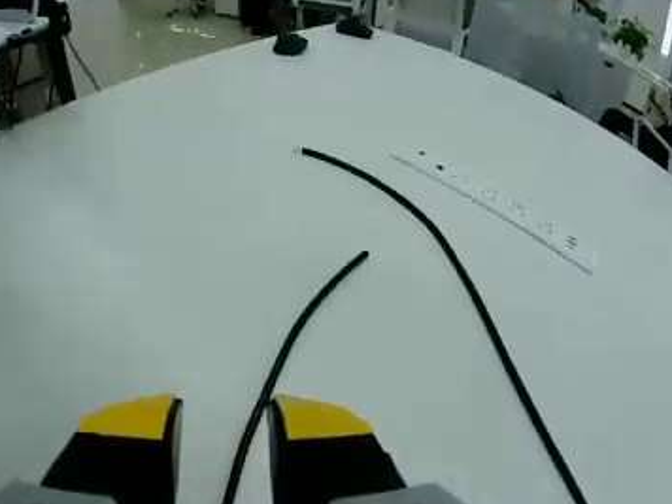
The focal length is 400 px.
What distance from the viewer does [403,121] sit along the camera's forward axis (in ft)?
1.863

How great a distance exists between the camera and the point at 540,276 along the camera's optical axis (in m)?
0.381

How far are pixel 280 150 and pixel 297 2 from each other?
9.088 feet

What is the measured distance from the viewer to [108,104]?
0.507 meters

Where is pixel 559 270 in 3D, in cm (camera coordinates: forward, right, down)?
(39.3, 25.2, 2.4)

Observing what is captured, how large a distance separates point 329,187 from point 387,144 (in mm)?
137

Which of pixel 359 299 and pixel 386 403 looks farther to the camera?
pixel 359 299

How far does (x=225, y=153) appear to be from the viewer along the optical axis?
44.3 centimetres

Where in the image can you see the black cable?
(465,278)

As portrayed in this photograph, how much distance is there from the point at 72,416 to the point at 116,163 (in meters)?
0.307

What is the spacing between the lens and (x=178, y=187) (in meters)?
0.388

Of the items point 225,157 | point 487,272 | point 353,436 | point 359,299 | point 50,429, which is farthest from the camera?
point 225,157

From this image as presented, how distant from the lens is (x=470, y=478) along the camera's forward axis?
0.765 feet

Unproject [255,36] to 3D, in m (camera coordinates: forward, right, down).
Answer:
(3.340, -0.669, -2.041)

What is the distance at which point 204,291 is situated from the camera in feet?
0.996

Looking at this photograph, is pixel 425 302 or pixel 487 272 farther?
pixel 487 272

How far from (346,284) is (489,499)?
0.210 metres

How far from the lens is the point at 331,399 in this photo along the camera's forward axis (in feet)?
0.859
